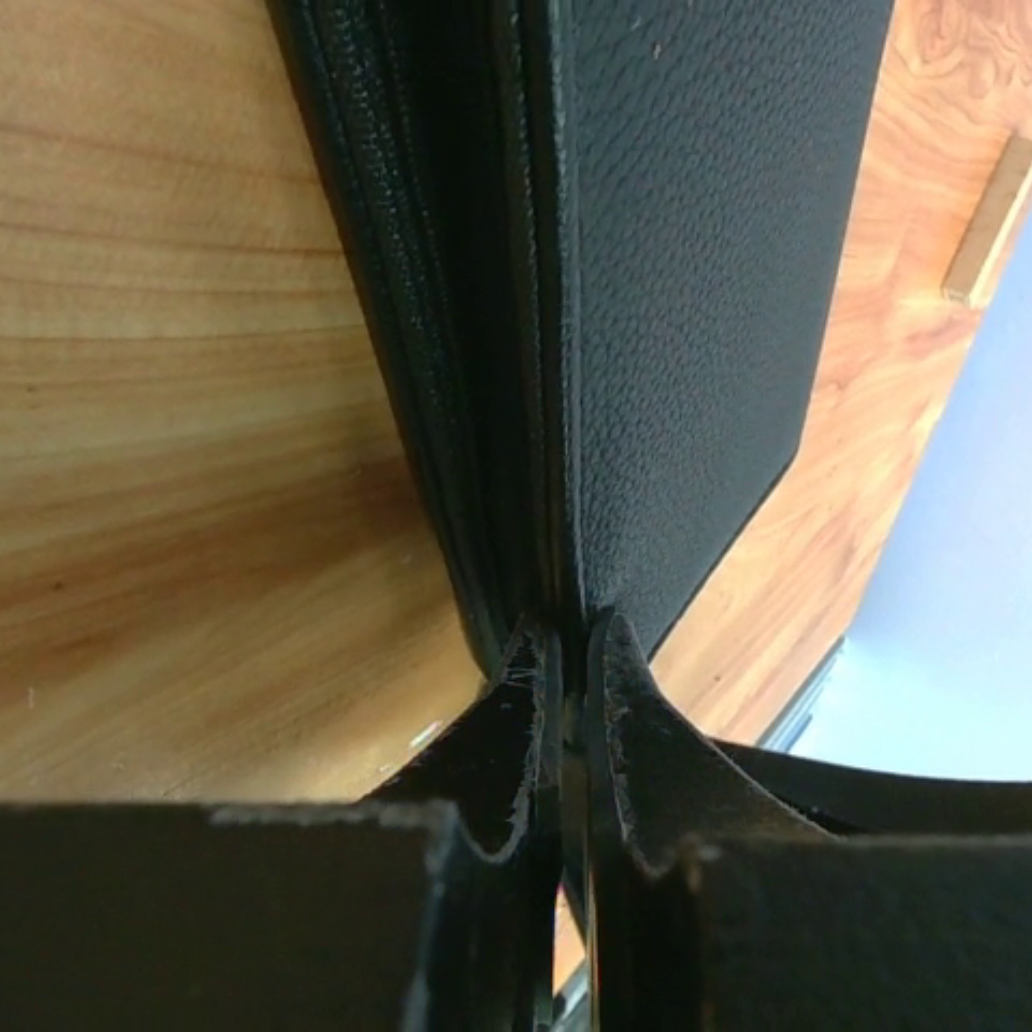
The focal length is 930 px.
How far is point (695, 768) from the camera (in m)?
0.086
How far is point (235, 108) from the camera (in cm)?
8.1
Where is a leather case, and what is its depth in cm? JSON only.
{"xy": [590, 151], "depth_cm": 10.6}
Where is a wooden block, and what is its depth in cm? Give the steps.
Pixel: (994, 224)
Edge pixels: (961, 302), (1027, 141)
Size in the image = sqrt((1027 - 961)**2 + (302 - 141)**2) = 174 px
Real size ~ 7.8 cm
Depth = focal length * real size / size in the image = 930 * 7.8 / 174 = 41.7 cm
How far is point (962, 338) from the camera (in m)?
0.589
